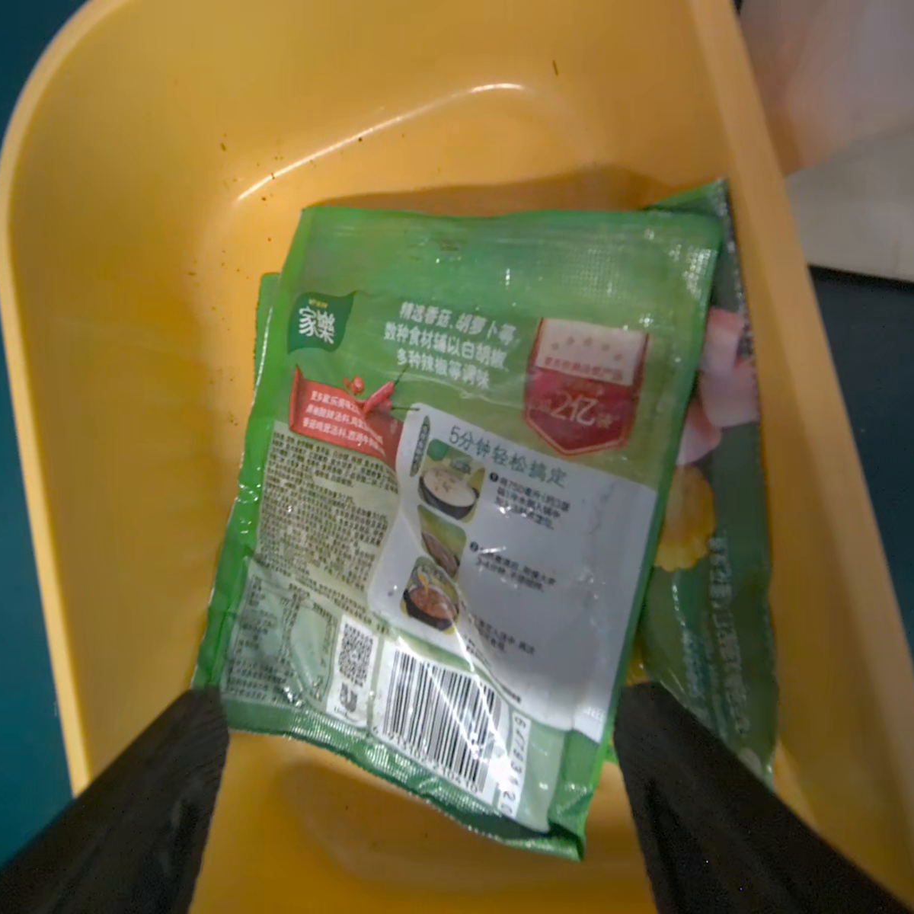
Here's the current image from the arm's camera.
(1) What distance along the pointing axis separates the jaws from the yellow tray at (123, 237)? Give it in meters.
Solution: 0.102 meters
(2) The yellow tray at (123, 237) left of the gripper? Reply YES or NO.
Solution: YES
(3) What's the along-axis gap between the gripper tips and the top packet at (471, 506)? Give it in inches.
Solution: 1.6 inches
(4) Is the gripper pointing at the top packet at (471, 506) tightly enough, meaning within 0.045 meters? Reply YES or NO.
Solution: YES
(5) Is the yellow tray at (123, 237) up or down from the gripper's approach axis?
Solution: up
